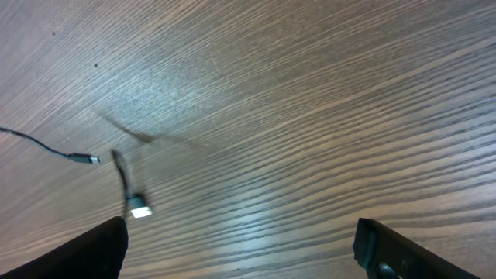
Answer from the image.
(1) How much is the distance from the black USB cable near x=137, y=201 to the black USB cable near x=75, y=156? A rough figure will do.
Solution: 94 mm
